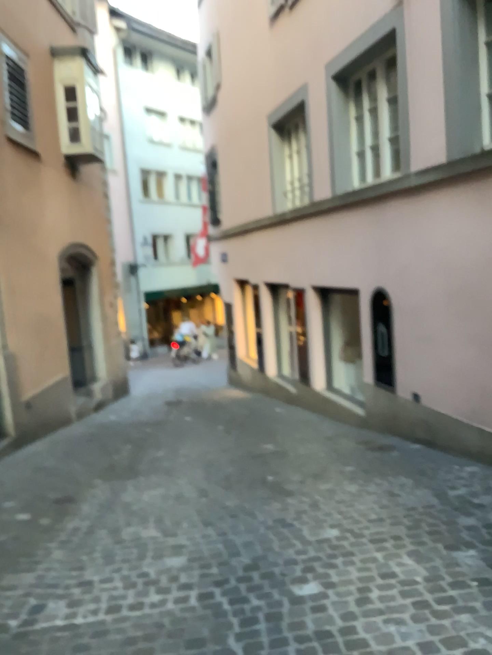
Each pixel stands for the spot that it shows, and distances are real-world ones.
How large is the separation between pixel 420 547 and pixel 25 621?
2.01 m

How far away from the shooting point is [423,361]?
16.2 feet

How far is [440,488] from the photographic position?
153 inches

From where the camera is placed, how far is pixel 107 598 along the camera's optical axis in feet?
9.14

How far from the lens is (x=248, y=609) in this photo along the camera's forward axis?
252 cm

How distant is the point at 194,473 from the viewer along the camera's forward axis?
494cm

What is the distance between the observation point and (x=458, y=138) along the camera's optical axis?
4340 mm

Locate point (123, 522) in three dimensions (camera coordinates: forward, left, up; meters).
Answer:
(3.89, 0.85, -1.42)

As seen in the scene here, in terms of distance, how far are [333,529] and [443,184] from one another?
9.29 feet

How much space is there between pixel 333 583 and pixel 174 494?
2014 millimetres

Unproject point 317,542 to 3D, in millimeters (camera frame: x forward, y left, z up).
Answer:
(3164, -416, -1269)

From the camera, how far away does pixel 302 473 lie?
4.62m

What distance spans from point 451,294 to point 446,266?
0.79ft

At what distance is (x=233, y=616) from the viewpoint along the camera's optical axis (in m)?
2.47

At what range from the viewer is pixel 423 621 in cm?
225

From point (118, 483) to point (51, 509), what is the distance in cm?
67

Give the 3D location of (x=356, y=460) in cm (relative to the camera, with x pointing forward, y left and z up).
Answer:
(484, -97, -123)
